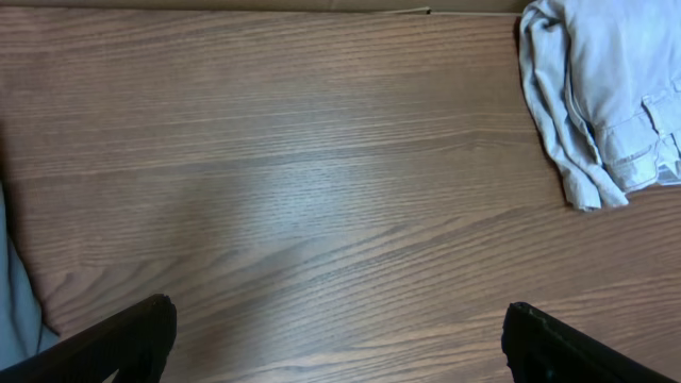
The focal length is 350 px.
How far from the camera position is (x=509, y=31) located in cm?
46.2

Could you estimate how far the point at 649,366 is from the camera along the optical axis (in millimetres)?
464

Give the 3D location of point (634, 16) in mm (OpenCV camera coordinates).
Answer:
(352, -212, 412)

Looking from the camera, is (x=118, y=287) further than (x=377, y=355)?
No

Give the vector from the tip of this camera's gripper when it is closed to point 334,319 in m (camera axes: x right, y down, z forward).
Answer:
(-0.007, 0.102, 0.274)

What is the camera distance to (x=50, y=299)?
30.9cm

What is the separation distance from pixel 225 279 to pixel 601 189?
464 mm

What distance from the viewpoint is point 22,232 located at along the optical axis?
0.31 metres

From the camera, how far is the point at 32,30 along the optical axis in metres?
0.33

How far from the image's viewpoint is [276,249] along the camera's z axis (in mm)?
362

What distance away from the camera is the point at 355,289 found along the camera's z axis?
378 millimetres

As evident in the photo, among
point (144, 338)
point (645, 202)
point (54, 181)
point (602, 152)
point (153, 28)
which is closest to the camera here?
point (144, 338)

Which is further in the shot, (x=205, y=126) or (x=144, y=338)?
(x=205, y=126)

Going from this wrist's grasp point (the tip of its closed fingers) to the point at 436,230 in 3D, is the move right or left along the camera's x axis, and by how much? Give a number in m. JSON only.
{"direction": "right", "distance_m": 0.112}

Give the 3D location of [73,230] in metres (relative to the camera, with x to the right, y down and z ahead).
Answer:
(-0.251, 0.035, 0.319)

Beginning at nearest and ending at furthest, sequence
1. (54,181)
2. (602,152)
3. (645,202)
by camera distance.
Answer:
(54,181)
(602,152)
(645,202)

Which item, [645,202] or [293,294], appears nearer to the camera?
[293,294]

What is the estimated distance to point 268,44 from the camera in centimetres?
38.2

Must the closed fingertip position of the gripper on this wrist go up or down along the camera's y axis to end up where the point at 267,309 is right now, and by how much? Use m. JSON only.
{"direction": "down", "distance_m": 0.085}

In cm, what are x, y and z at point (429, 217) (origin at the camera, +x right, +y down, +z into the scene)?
(10.2, 2.9, 40.7)

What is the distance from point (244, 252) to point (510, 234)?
12.61 inches

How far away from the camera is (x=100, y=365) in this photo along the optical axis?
2.64 inches

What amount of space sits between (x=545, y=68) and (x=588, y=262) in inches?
10.29

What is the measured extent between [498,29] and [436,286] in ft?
1.14

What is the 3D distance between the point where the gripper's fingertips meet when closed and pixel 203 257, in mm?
286

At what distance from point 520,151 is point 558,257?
0.480 ft

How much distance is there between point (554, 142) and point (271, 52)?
37.1cm
